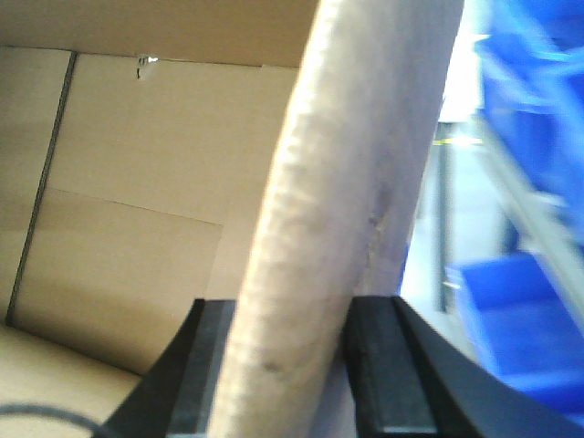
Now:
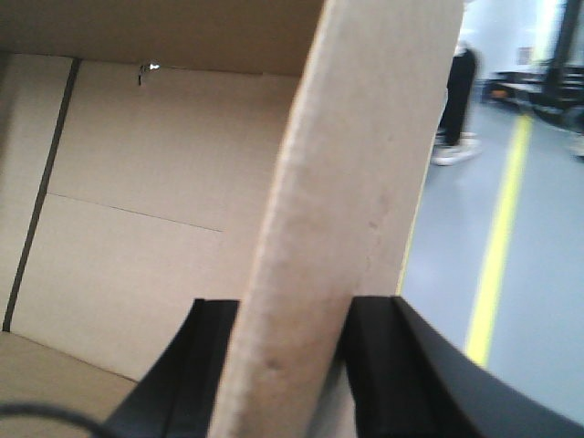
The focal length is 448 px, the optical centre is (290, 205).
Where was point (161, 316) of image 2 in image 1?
[166, 317]
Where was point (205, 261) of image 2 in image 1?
[209, 263]
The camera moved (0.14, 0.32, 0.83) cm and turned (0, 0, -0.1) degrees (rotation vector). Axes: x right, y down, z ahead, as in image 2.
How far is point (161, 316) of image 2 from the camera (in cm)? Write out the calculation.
In image 1: (166, 317)
Lens distortion: small
Without the rotation = (166, 317) rotated by (0, 0, 0.1) degrees = (166, 317)
Parallax in x = 166 - 161 = 5 px, too small to triangulate
Depth ≈ 34.8 cm
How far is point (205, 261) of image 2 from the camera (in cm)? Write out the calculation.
In image 1: (209, 263)
Lens distortion: small
Without the rotation = (209, 263) rotated by (0, 0, 0.1) degrees = (209, 263)
Parallax in x = 209 - 205 = 4 px, too small to triangulate
Depth ≈ 35.0 cm
